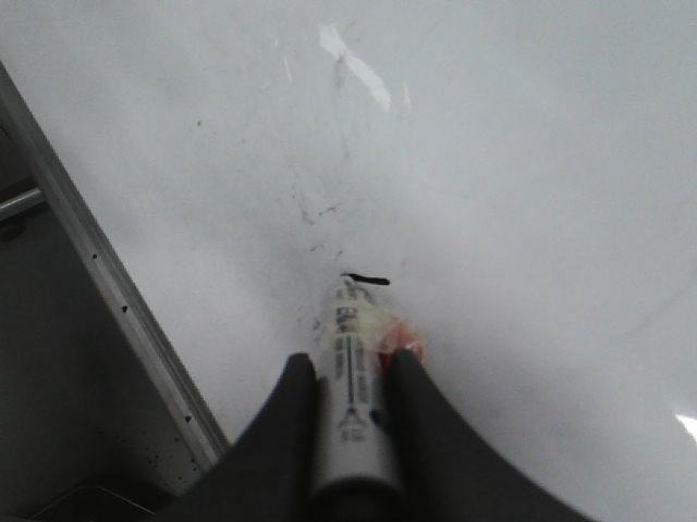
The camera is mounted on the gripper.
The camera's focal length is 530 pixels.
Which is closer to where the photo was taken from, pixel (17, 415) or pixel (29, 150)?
Pixel (29, 150).
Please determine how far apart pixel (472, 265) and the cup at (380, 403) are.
No cup in this image.
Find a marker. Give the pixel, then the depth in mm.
(351, 404), 98 mm
